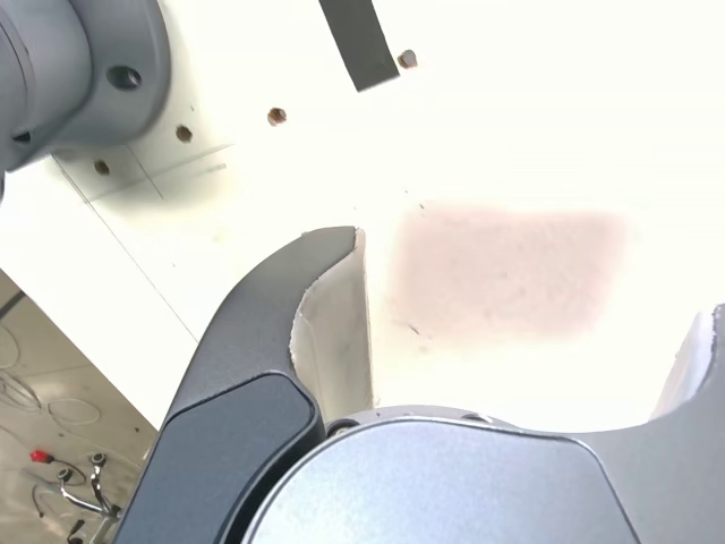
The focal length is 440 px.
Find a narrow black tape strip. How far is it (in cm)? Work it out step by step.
Location: (359, 43)
Edge pixels: (338, 47), (381, 29)
Size in pixels = √((381 - 338)² + (47 - 29)²) = 47 px
Actual size ≈ 1.9 cm
Distance = focal length · actual size / size in pixels = 440 · 1.9 / 47 = 17.8 cm
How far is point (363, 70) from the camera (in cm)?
18.8
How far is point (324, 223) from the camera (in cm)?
23.6
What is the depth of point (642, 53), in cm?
16.6
